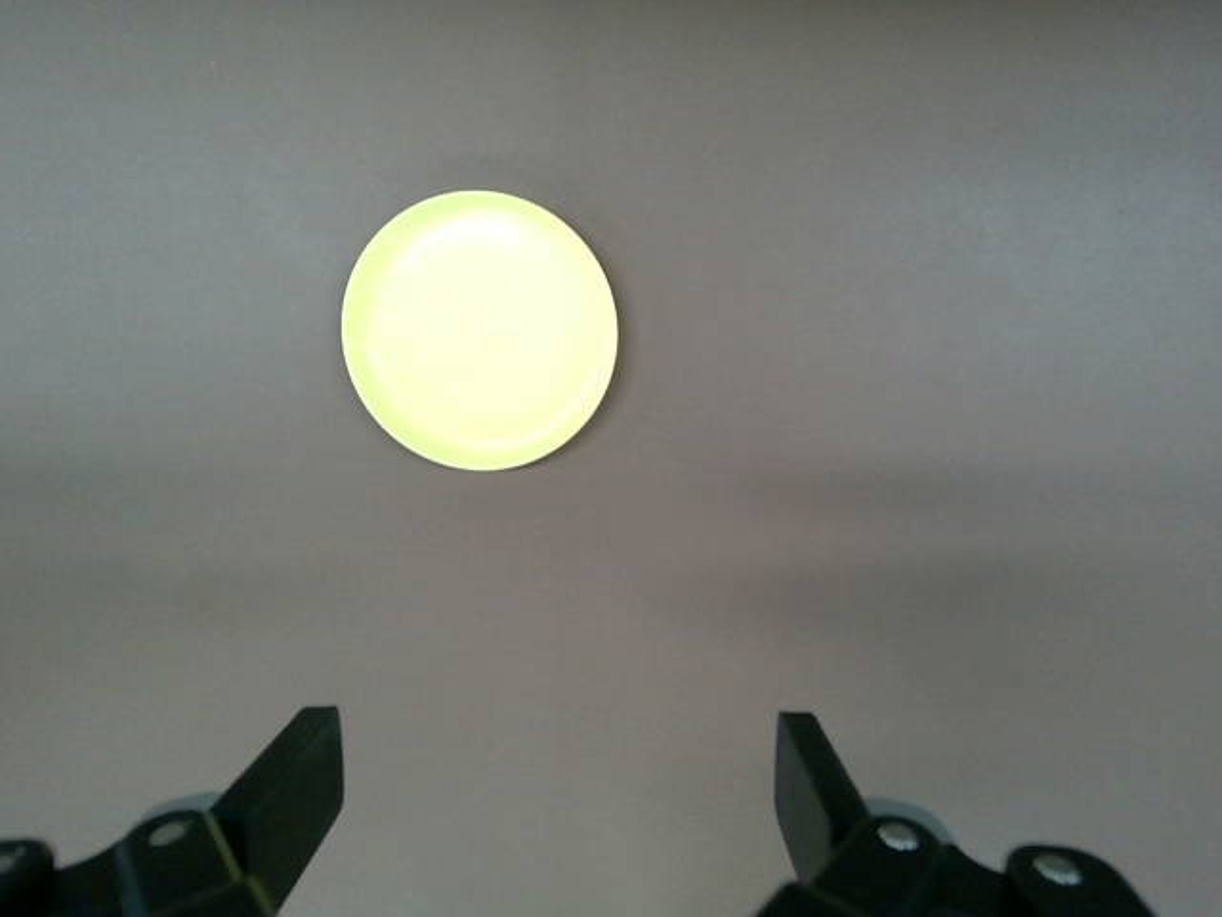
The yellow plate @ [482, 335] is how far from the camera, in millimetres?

507 millimetres.

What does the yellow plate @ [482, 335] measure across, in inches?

7.2 inches.

